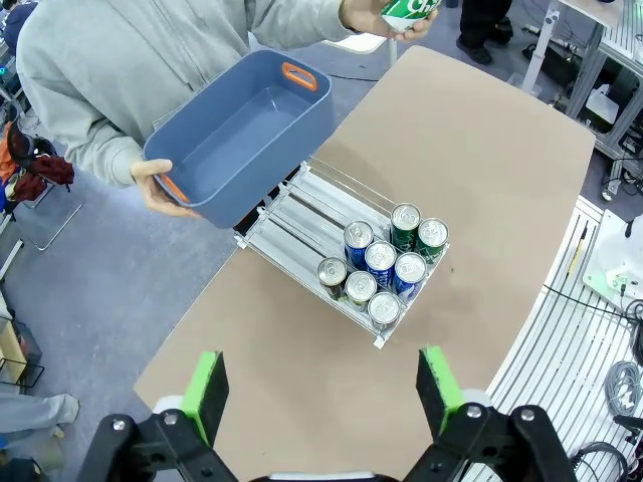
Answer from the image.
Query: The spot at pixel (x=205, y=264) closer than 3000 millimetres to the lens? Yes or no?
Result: Yes.
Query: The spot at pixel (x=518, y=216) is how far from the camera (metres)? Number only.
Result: 0.713
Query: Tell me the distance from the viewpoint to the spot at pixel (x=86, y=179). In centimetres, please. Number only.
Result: 217.2
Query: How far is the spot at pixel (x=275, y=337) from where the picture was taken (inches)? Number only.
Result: 27.7
